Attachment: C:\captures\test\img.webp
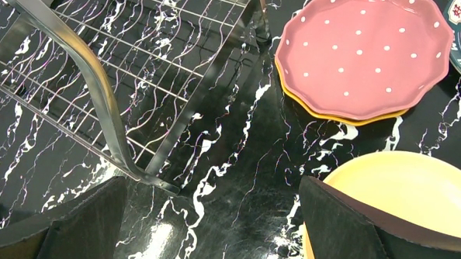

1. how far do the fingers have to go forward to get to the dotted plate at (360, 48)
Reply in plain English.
Counting only the direction the gripper points, the dotted plate at (360, 48) is ahead of the jaw tips by 26.0cm.
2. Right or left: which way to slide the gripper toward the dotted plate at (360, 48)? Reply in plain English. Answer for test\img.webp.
Aligning the TCP with the dotted plate at (360, 48) requires a shift to the right.
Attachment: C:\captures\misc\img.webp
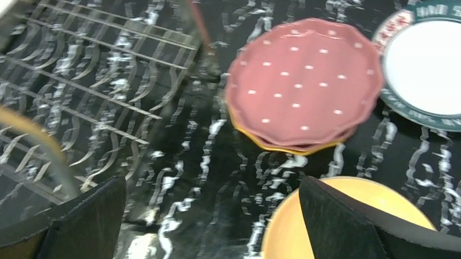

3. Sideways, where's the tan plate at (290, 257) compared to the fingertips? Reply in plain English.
The sideways correction needed to align the end effector with the tan plate at (290, 257) is 9.3cm to the right.
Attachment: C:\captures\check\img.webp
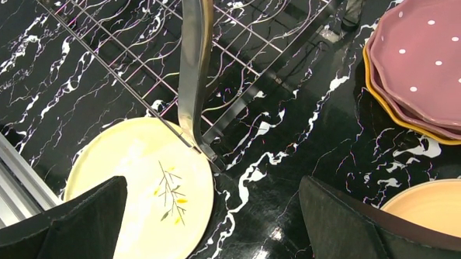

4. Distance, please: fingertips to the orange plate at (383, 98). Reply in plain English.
Right now, the orange plate at (383, 98) is 28.2cm from the gripper tips.
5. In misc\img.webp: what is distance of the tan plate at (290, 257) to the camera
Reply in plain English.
The camera is separated from the tan plate at (290, 257) by 37.0cm.
